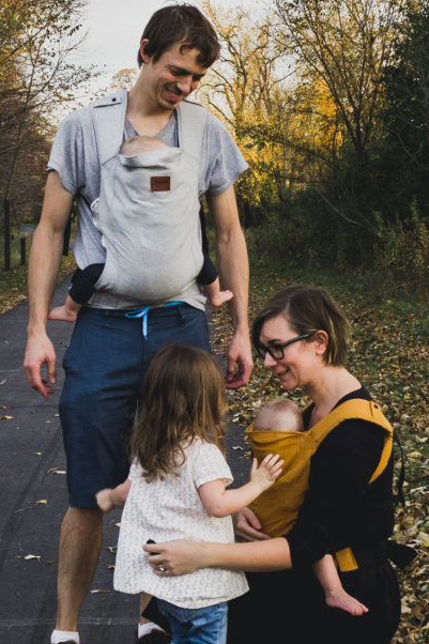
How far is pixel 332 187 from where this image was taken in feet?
75.1

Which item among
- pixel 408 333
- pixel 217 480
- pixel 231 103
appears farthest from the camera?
pixel 231 103

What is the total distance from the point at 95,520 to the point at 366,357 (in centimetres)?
802

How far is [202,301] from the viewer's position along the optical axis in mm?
3759

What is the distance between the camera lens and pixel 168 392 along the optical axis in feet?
10.4

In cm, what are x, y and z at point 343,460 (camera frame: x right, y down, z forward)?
(43, 46, 326)

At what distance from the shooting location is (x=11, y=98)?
2850 centimetres

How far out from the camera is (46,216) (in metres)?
3.59

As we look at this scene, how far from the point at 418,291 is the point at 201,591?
1332cm

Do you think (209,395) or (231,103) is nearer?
(209,395)

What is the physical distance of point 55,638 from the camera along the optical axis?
3.76 metres

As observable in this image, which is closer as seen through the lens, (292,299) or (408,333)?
(292,299)

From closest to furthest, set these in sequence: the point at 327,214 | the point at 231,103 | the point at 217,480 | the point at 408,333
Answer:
the point at 217,480 → the point at 408,333 → the point at 327,214 → the point at 231,103

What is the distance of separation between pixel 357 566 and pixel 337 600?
0.50 ft

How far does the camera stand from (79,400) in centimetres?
354

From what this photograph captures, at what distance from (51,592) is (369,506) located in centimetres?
210

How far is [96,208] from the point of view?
3439mm

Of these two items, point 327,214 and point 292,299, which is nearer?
point 292,299

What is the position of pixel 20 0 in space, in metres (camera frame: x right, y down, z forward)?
(-5.75, -9.51, 27.93)

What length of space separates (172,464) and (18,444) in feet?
16.2

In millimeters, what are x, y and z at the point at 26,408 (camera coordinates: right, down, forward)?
(-1817, 824, 9445)

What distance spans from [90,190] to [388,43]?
60.0 ft

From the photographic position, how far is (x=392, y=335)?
503 inches
